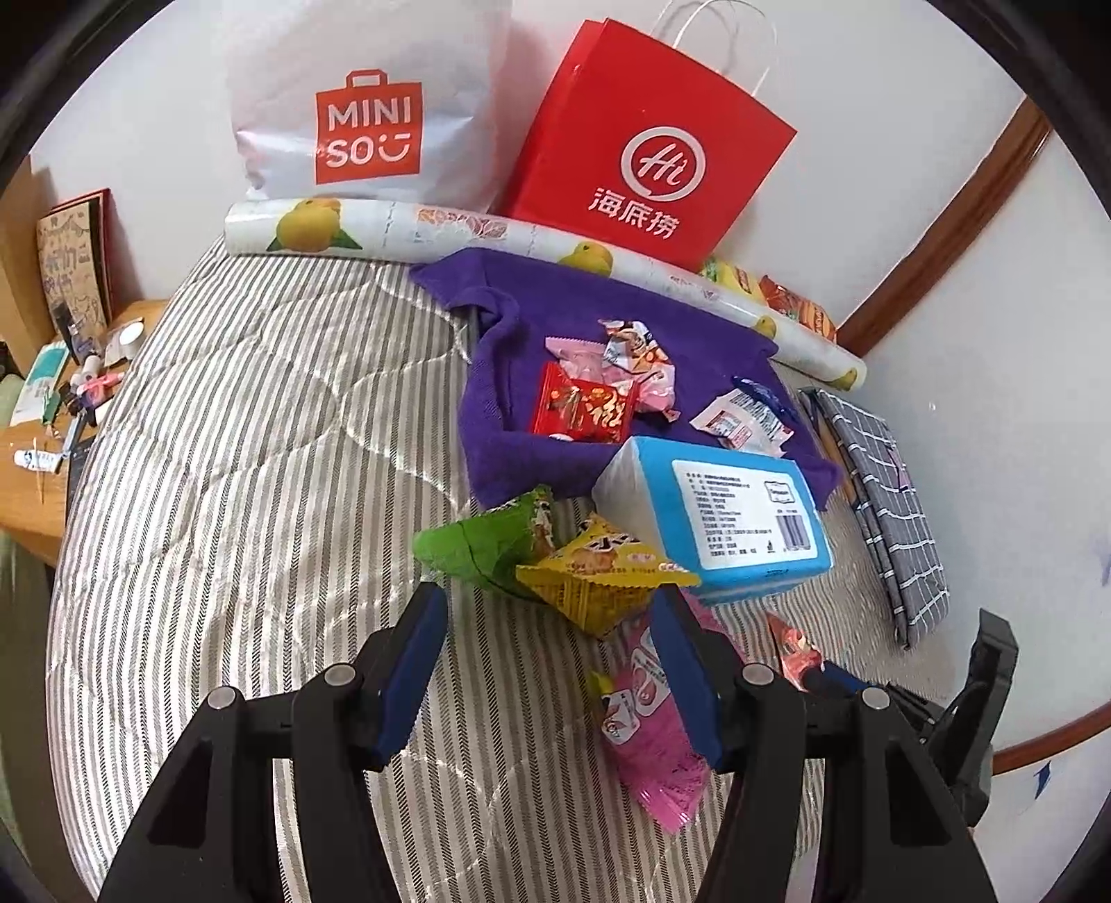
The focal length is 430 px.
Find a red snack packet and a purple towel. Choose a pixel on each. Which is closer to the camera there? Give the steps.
Red snack packet: pixel (573, 409), depth ≈ 25.5 cm
Purple towel: pixel (507, 280), depth ≈ 33.0 cm
Depths: 25.5 < 33.0
Answer: red snack packet
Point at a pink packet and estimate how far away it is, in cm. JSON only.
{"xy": [665, 776], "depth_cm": 15.5}
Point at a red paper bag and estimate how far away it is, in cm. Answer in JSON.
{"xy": [646, 151], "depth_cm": 29.8}
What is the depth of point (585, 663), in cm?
20.9
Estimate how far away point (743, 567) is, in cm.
20.7
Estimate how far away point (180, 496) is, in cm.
16.6
